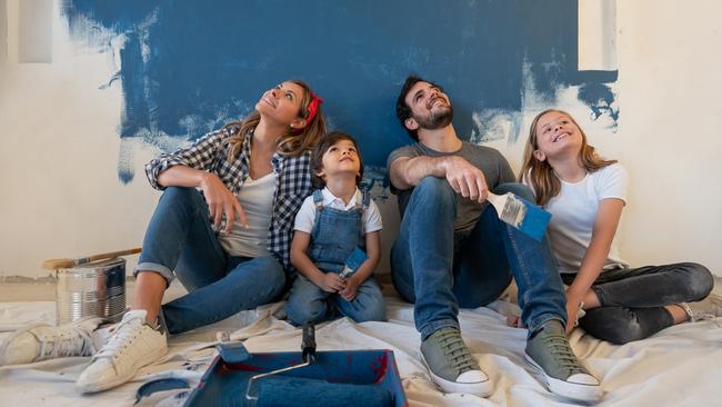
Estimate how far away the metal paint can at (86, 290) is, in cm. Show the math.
Opposite edges: (56, 290), (125, 290)
Real size ≈ 18.8 cm
Size in the image = 125 - 56 = 69 px
Focal length ≈ 480 px
Depth = focal length · real size / size in the image = 480 · 18.8 / 69 = 130.8 cm
